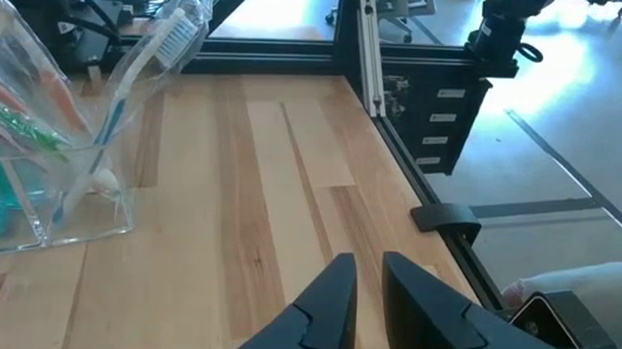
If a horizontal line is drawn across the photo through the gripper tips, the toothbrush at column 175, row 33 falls above it.
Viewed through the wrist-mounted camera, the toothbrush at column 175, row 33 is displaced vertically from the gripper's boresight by 62 mm up.
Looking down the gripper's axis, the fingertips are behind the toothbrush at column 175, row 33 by 136 mm.
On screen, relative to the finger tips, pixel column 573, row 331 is lower.
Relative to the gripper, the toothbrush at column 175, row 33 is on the left.
